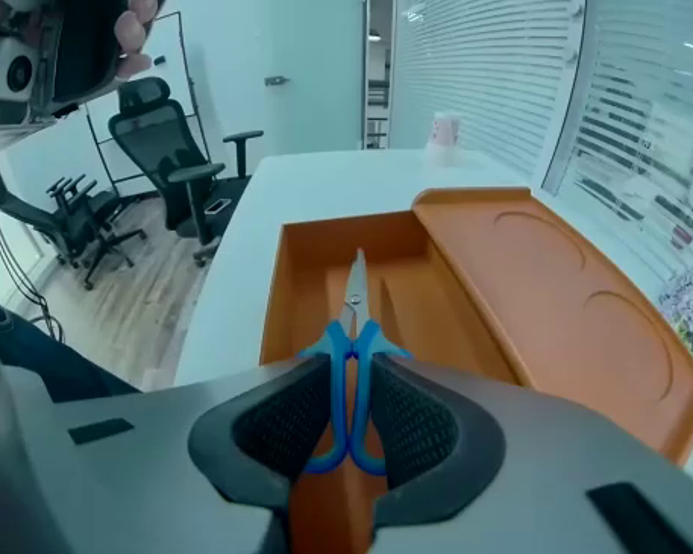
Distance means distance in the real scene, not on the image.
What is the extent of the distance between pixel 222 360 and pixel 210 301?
67mm

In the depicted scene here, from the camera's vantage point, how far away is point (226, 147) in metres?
1.901

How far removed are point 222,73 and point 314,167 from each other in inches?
80.91

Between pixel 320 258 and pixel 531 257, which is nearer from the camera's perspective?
pixel 531 257

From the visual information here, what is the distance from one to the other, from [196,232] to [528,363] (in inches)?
49.25

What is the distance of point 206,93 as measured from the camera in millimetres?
1495

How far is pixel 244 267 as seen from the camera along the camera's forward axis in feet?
0.779

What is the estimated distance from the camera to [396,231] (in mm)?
205

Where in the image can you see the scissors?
[349,360]

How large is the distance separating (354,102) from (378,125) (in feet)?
2.268

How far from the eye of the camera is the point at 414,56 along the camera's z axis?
71.2 centimetres

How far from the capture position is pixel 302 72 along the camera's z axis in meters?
1.472

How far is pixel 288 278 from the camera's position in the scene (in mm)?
195

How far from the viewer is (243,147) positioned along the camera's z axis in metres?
1.115

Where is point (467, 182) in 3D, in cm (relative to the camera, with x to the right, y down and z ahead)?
(23.2, -17.4, 37.8)

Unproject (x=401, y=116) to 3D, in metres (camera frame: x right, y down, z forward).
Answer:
(0.283, -0.835, 0.997)

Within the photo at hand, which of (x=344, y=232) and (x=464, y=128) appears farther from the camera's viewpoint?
(x=464, y=128)
